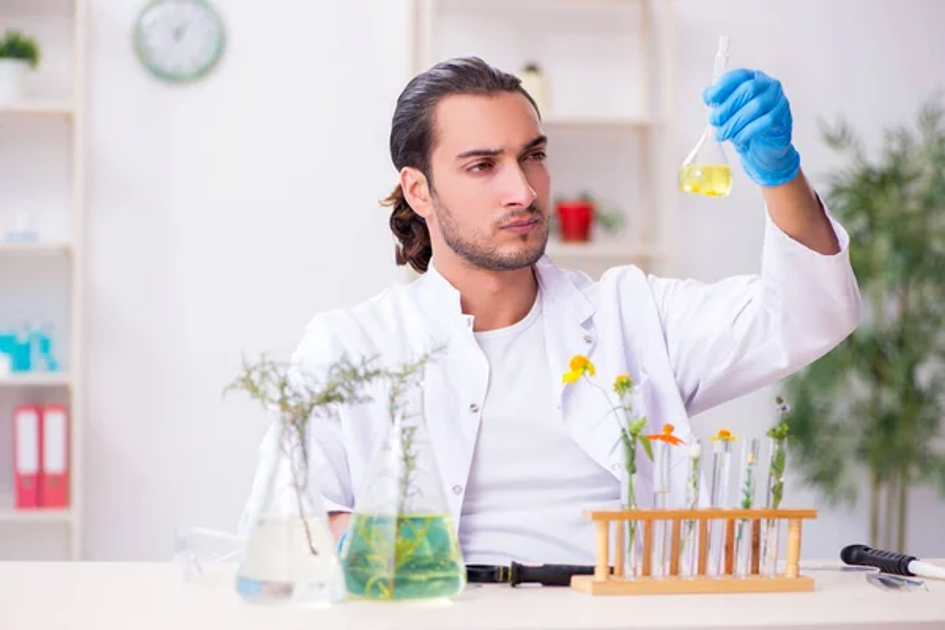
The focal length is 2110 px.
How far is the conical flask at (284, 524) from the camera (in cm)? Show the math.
Edge pixels: (278, 423), (278, 603)
Physical size ≈ 18.5 cm
Apparent size = 603 - 423 = 180 px
Depth = focal length · physical size / apparent size = 2110 · 18.5 / 180 = 216.9 cm
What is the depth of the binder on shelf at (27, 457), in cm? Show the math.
Edge pixels: (26, 404), (25, 509)
Physical size ≈ 24.9 cm
Apparent size = √((26 - 25)² + (509 - 404)²) = 105 px
Depth = focal length · physical size / apparent size = 2110 · 24.9 / 105 = 500.4 cm
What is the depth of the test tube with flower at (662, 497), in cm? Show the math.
Edge pixels: (664, 425), (667, 573)
Physical size ≈ 16.3 cm
Apparent size = √((667 - 664)² + (573 - 425)²) = 148 px
Depth = focal length · physical size / apparent size = 2110 · 16.3 / 148 = 232.4 cm
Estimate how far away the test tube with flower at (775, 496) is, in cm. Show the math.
Edge pixels: (779, 395), (770, 575)
Physical size ≈ 20.0 cm
Apparent size = √((779 - 770)² + (575 - 395)²) = 180 px
Depth = focal length · physical size / apparent size = 2110 · 20.0 / 180 = 234.4 cm
